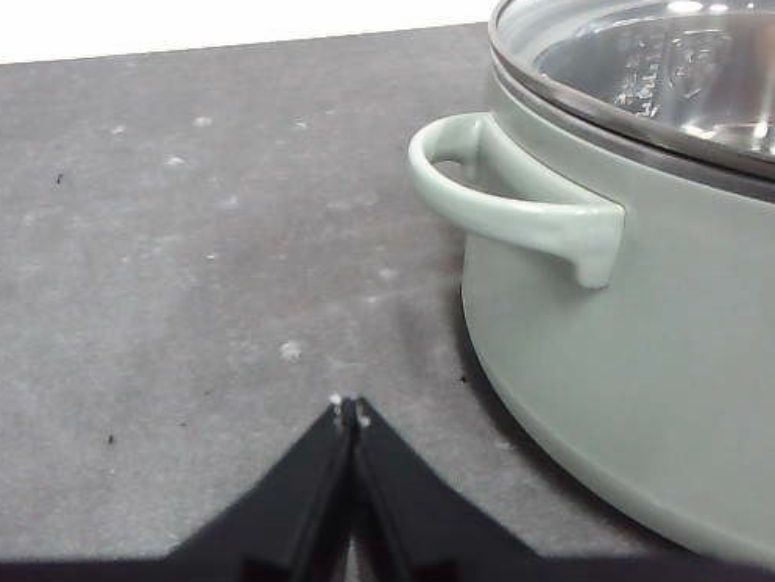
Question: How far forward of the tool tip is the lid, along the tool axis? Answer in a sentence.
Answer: It's 21 cm.

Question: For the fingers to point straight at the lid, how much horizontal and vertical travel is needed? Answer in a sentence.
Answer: The offset is 15 cm to the right and 6 cm up.

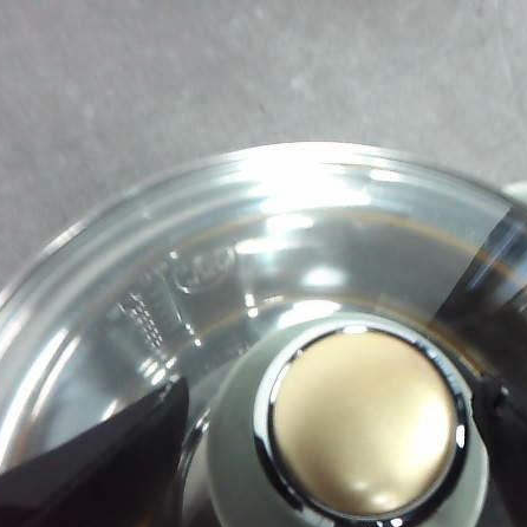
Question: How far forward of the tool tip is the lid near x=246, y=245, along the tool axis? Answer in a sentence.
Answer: It's 10 cm.

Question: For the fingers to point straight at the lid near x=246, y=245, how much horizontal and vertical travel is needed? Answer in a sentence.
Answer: The offset is 4 cm to the left and 1 cm up.

